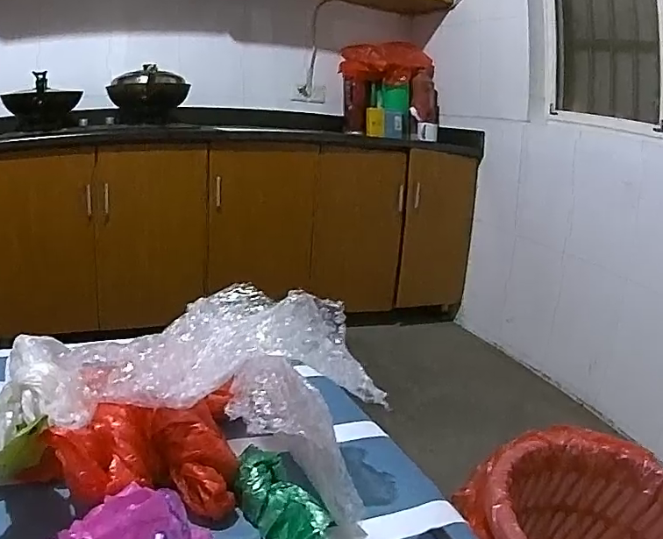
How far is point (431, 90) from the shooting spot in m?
2.480

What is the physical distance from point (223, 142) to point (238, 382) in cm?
158.1

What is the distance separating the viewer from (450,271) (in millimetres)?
2371

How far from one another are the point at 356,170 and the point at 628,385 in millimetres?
1245

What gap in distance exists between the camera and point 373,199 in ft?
6.957

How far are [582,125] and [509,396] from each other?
101.3 centimetres

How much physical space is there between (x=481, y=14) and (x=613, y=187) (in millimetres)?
997

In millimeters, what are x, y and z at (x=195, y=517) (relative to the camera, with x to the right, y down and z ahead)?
(-93, 176, 344)

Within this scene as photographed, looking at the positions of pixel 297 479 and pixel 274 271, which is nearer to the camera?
pixel 297 479

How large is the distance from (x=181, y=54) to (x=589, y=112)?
1717 mm

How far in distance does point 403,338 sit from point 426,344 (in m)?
0.101

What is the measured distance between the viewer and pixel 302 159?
1.961 metres

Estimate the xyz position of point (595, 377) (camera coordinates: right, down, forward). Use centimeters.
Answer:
(96.3, 31.9, 174.2)

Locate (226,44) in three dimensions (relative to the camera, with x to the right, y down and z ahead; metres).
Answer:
(-0.410, -1.044, 2.284)

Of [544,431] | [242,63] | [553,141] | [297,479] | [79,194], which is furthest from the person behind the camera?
[242,63]

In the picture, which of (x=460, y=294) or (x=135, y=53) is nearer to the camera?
(x=135, y=53)

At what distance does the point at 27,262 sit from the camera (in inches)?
63.51

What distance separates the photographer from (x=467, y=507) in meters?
0.436

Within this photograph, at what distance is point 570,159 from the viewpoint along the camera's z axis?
1.848 metres

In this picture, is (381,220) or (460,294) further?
(460,294)

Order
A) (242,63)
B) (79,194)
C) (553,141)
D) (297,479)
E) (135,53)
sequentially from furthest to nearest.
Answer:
(242,63) → (135,53) → (553,141) → (79,194) → (297,479)

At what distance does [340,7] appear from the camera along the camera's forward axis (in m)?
2.472

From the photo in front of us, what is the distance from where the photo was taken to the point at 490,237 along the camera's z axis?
2257 mm
